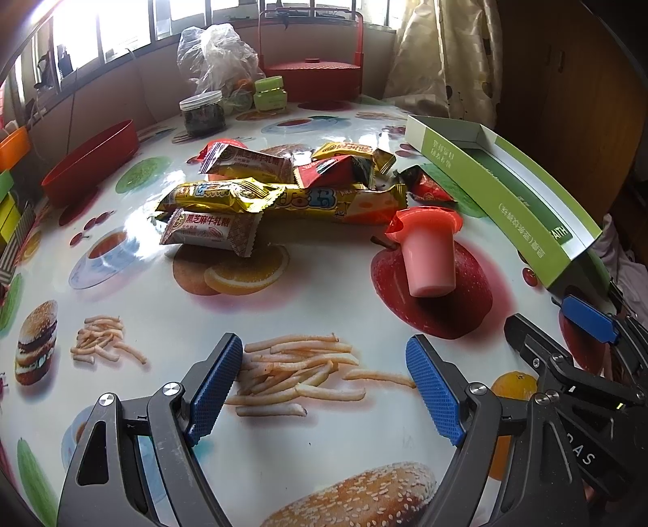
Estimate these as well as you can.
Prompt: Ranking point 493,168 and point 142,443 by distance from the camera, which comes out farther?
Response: Point 493,168 is farther.

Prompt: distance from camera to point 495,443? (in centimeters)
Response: It's roughly 4.3 cm from the lens.

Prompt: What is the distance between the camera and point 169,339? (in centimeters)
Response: Approximately 11.9 cm.

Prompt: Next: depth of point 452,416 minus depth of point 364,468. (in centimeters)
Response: My estimate is -2.1 cm.

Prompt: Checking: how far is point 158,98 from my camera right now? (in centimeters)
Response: Point 158,98 sits about 39.0 cm away.

